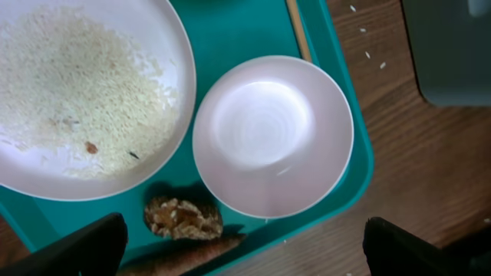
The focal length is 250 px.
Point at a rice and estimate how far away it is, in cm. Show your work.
Pixel: (80, 96)
Edges: (89, 18), (89, 177)
Size in the image = 177 - 18 = 159 px
Actual size: about 12.6 cm
Distance from the camera = focal length * actual size / size in the image = 250 * 12.6 / 159 = 19.8 cm
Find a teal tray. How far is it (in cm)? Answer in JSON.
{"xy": [239, 30], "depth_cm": 20.8}
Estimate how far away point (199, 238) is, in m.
0.216
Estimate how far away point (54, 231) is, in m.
0.218
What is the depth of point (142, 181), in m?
0.198
